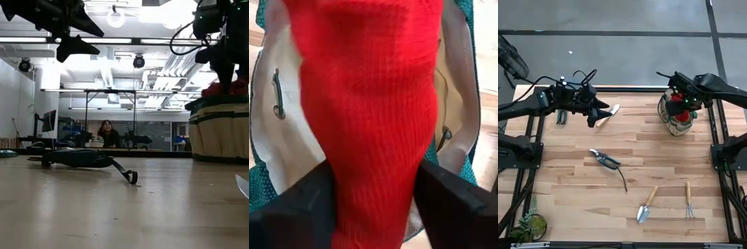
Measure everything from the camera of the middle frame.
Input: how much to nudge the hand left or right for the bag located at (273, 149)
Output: left by 0.056 m
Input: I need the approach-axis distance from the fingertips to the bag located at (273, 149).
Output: ~0.014 m
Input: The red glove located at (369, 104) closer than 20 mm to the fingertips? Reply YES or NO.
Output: NO
